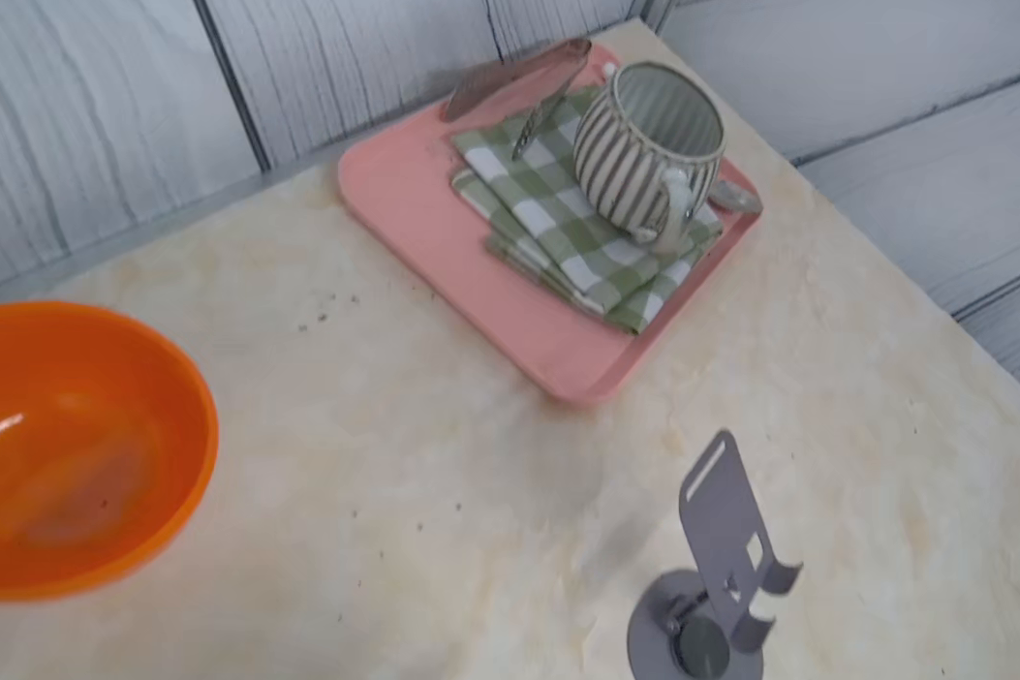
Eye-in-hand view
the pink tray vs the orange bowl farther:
the pink tray
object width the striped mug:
4 inches
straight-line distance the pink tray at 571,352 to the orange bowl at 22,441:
11 inches
